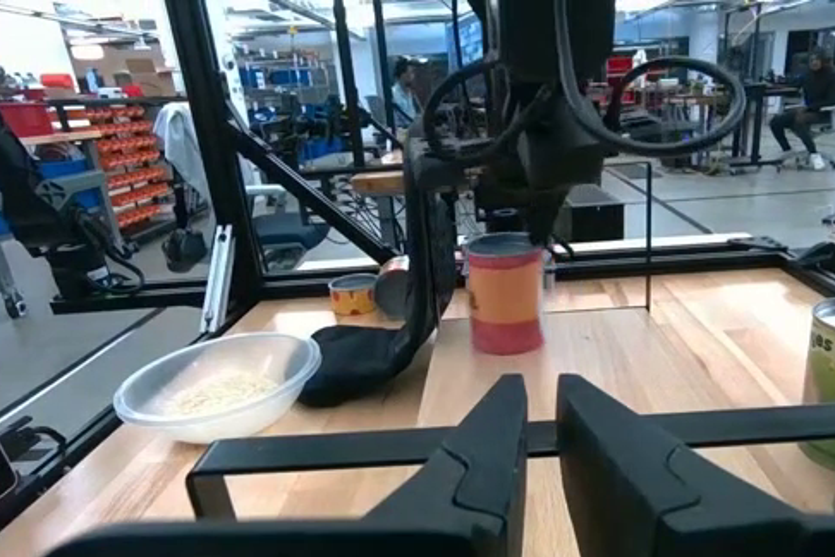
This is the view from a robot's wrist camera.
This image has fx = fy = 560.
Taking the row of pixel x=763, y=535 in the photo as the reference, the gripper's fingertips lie above it.
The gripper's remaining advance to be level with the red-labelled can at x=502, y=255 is 31.7 centimetres.
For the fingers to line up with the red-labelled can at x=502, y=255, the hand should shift 0.5 centimetres to the left.
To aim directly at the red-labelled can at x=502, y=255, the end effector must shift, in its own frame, down.
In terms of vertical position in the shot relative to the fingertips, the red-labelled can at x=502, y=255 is further up.
